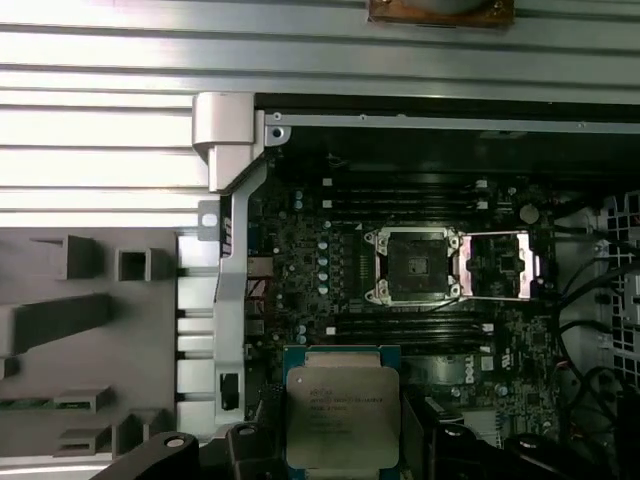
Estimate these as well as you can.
Operator: Give me the depth of the point at x=92, y=232.
Robot: approx. 377mm
Operator: How far does the point at x=637, y=339 lie from the point of view of this shot?
Robot: approx. 372mm
Operator: Which is the more faraway one, the point at x=410, y=407 or the point at x=383, y=328?
Robot: the point at x=383, y=328
